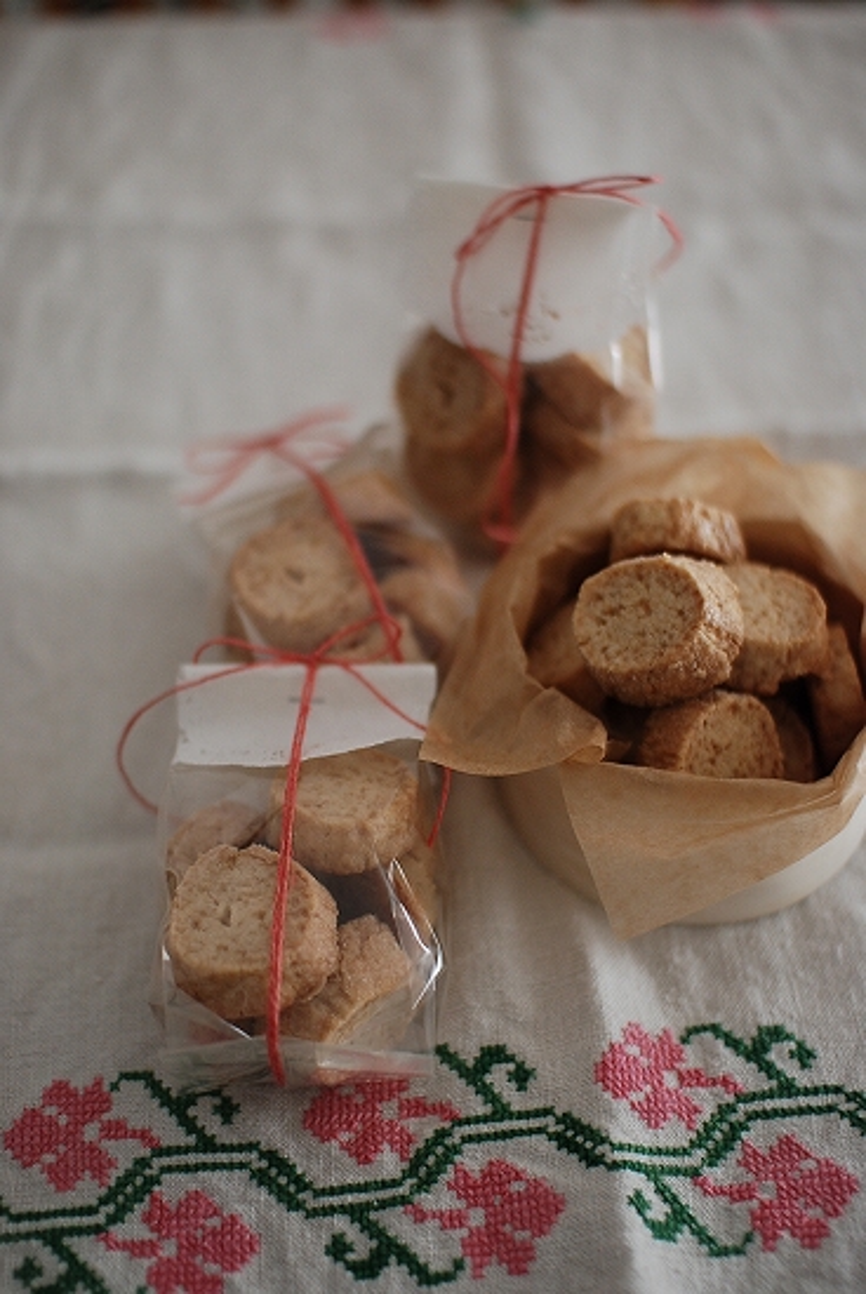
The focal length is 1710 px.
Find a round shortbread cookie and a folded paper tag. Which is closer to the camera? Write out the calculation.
Round shortbread cookie: at (243, 932), depth: about 40.1 cm
Folded paper tag: at (276, 702), depth: about 45.3 cm
Comparison: 40.1 < 45.3
Closer: round shortbread cookie
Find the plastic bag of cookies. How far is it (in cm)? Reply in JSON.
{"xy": [300, 878], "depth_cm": 41.0}
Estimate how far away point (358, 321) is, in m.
0.647
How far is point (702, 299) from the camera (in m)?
0.652
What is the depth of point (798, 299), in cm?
65.0
